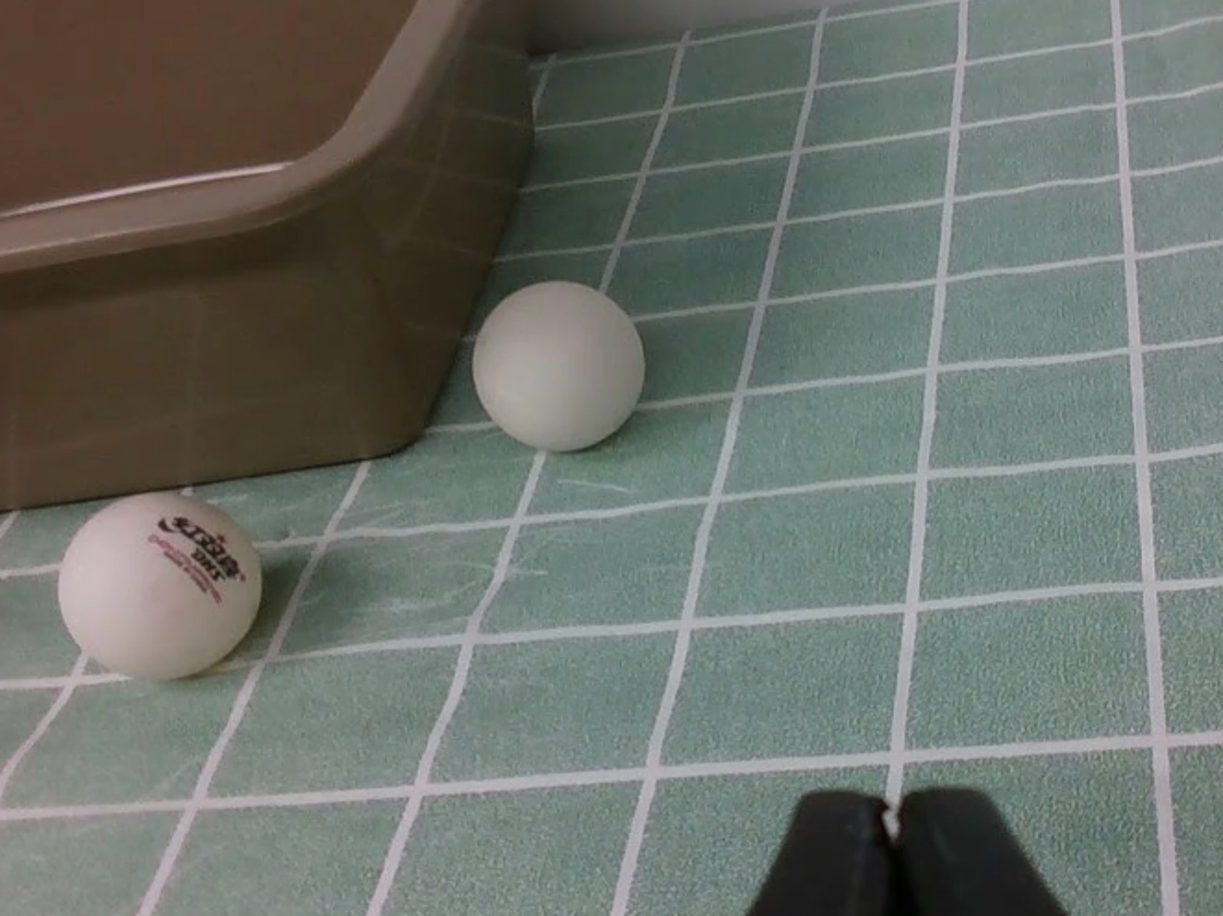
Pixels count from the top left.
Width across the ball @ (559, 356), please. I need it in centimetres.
3.9
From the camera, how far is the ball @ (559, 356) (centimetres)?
38.0
